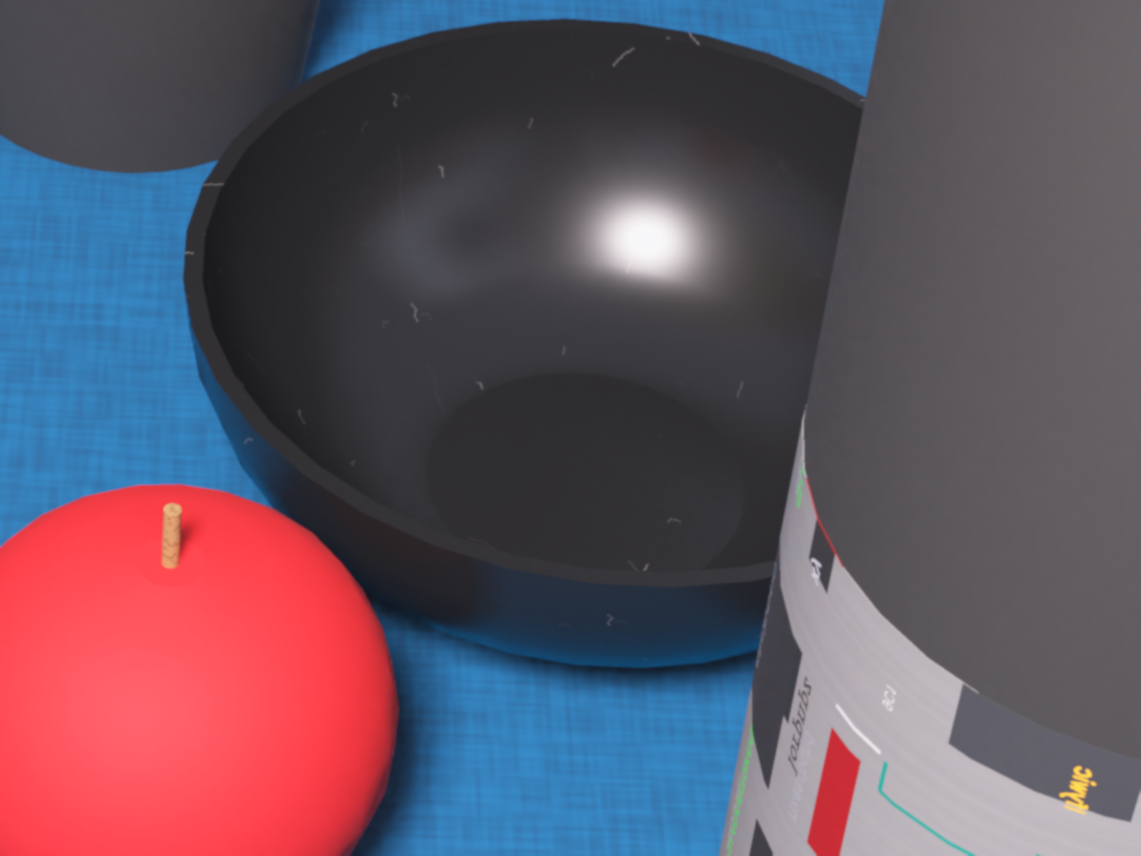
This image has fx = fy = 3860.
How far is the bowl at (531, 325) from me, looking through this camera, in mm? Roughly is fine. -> 664
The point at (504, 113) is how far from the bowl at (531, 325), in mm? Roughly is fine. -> 37
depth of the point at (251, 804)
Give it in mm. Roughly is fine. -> 527
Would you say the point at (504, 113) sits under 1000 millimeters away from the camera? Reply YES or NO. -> YES
